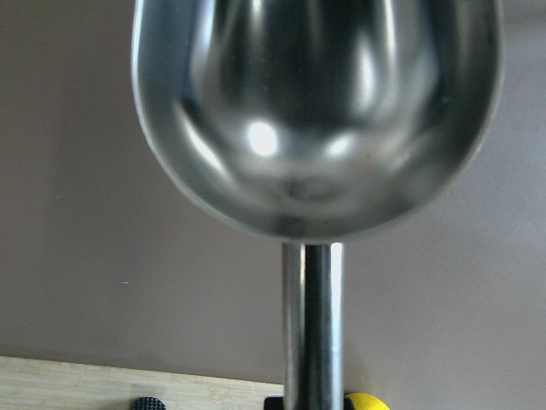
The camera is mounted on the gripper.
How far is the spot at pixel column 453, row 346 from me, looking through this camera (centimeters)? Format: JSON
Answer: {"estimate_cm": 47.8}
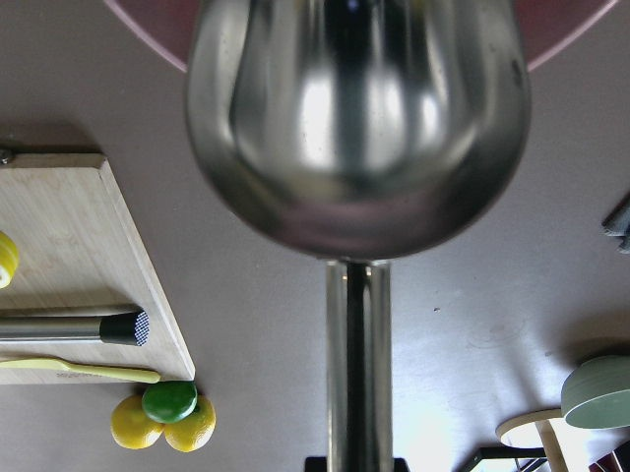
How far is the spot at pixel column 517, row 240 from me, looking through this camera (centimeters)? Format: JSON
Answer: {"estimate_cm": 39.2}
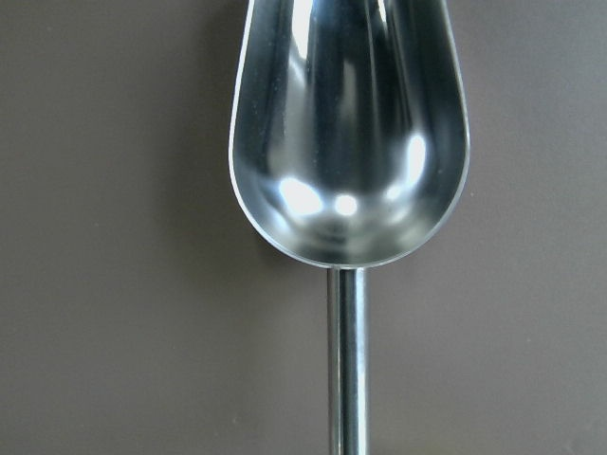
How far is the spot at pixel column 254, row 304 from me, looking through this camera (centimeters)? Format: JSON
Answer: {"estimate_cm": 23.1}
